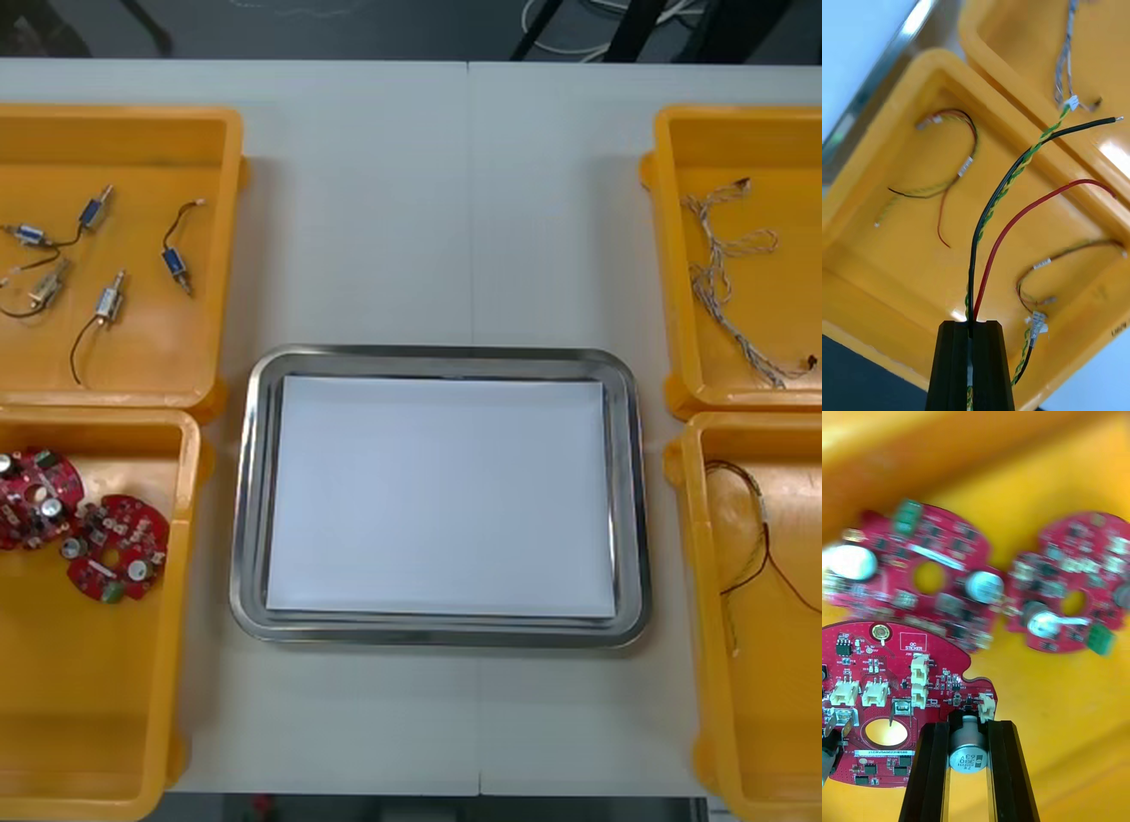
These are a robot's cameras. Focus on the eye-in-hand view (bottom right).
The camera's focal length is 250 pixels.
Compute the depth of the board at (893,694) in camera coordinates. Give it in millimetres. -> 114
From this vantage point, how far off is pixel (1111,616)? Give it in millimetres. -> 167
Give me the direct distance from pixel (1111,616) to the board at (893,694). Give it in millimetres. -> 144
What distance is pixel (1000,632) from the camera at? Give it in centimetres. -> 16.2
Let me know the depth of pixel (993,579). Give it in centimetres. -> 12.9
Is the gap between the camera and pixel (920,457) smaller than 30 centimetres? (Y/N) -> Y
